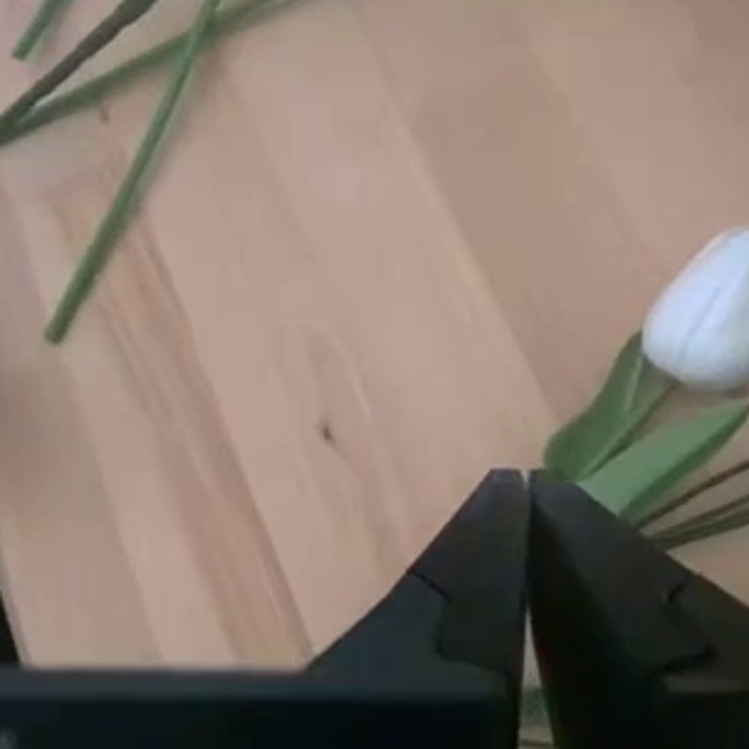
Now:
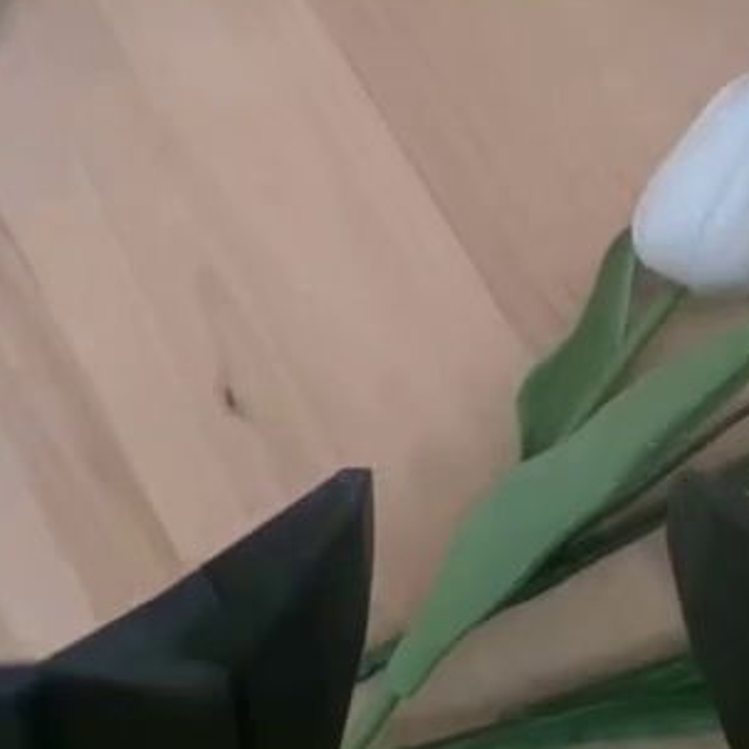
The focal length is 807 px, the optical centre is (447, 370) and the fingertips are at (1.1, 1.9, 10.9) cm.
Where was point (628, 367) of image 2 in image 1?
[632, 433]
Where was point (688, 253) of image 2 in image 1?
[677, 358]
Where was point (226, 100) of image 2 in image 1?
[344, 207]
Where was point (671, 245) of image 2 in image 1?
[665, 351]
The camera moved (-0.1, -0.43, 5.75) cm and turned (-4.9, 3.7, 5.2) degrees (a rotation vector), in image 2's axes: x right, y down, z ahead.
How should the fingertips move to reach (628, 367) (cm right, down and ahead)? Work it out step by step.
In image 1: (632, 433)
Lens distortion: small
With the camera's turn undone = (632, 433) rotated by (4.9, -3.7, -5.2) degrees = (579, 349)
Parallax in x = 579 − 628 = -49 px
Pixels from centre = 579 − 447 = 132 px
Depth = (focal length × move right − pixels from centre × move ahead) / parallax = (807 × (-0.1) − 132 × 5.75) / (-49) = (-80.7 − 759) / (-49) = -839.7 / (-49) = 17.1 cm
Right of the camera = (x − centre x) × depth / focal length = (628 − 447) × 17.1 / 807 = 3.8 cm
Down from the camera = (y − centre y) × depth / focal length = (367 − 370) × 17.1 / 807 = -0.1 cm
Offset = (right, down, depth) − fingertips = (3.8, -0.1, 17.1) − (1.1, 1.9, 10.9) = (2.7, -2.0, 6.2) cm
Between the fingers? no
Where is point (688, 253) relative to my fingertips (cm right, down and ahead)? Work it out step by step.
In image 1: (677, 358)
Lens distortion: small
With the camera's turn undone = (677, 358) rotated by (4.9, -3.7, -5.2) degrees = (618, 271)
Parallax in x = 618 − 688 = -70 px
Pixels from centre = 618 − 447 = 171 px
Depth = (focal length × move right − pixels from centre × move ahead) / parallax = (807 × (-0.1) − 171 × 5.75) / (-70) = (-80.7 − 983.25) / (-70) = -1063.95 / (-70) = 15.2 cm
Right of the camera = (x − centre x) × depth / focal length = (688 − 447) × 15.2 / 807 = 4.5 cm
Down from the camera = (y − centre y) × depth / focal length = (253 − 370) × 15.2 / 807 = -2.2 cm
Offset = (right, down, depth) − fingertips = (4.5, -2.2, 15.2) − (1.1, 1.9, 10.9) = (3.4, -4.1, 4.3) cm
Between the fingers? no
